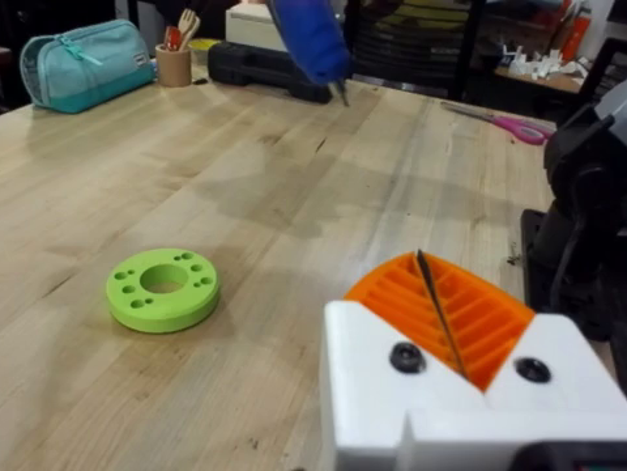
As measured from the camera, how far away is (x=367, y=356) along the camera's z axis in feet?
0.376

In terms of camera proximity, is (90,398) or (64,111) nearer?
(90,398)

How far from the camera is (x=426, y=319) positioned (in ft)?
0.432

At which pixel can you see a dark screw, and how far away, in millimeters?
[406, 356], 116 millimeters

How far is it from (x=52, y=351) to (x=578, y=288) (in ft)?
1.479

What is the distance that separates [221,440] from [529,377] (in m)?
0.237

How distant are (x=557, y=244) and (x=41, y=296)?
46.6 cm

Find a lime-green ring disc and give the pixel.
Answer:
(162, 288)

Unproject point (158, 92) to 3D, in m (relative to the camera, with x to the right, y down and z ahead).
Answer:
(-0.259, -0.239, 0.793)

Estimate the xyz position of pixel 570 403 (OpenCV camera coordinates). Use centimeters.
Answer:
(5.7, 3.7, 10.6)

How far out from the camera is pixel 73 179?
53.8cm

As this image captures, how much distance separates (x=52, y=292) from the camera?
1.275 ft

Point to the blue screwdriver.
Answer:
(310,38)

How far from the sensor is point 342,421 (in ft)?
0.326

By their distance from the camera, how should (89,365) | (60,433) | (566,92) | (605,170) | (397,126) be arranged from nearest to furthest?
(60,433) < (89,365) < (605,170) < (397,126) < (566,92)

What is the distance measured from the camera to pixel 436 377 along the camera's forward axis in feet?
0.364

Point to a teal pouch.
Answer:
[85, 64]

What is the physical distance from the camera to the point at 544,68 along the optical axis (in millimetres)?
1611

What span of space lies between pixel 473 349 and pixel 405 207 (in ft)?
1.485

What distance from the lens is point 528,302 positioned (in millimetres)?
437

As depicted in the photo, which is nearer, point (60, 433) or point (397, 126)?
point (60, 433)
